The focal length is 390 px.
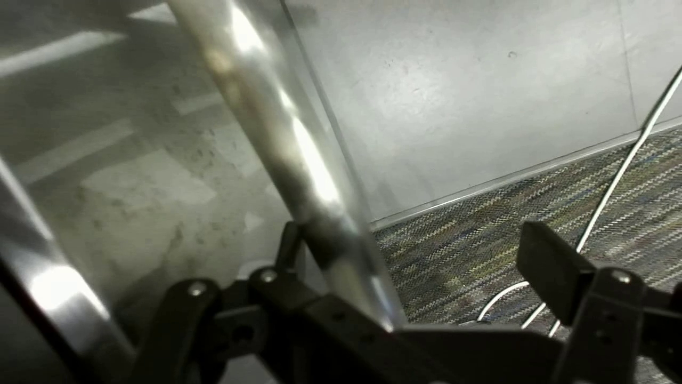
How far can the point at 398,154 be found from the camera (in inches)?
36.43

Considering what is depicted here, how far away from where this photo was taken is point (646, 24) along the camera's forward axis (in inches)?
32.52

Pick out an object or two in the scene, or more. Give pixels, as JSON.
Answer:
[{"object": "shiny handle", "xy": [299, 155]}, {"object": "white cord", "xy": [613, 187]}]

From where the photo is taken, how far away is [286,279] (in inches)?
4.53

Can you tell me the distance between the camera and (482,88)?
2.860 feet

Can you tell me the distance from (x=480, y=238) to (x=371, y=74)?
1.653ft

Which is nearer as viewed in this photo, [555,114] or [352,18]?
[352,18]

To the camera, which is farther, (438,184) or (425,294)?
(425,294)

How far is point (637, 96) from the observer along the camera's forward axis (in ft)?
2.911

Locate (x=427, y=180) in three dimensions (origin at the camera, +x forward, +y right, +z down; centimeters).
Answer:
(95.1, 20.9, -2.8)

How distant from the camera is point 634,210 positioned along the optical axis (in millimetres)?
994

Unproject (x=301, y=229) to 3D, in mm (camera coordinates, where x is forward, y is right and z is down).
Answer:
(131, -13, 12)

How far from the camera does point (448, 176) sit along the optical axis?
94.8cm

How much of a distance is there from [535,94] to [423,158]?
0.282 metres

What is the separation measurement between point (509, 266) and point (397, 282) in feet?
0.982

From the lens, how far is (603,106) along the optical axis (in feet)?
2.932

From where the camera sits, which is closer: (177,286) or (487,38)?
(177,286)

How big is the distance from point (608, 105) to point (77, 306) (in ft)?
3.500
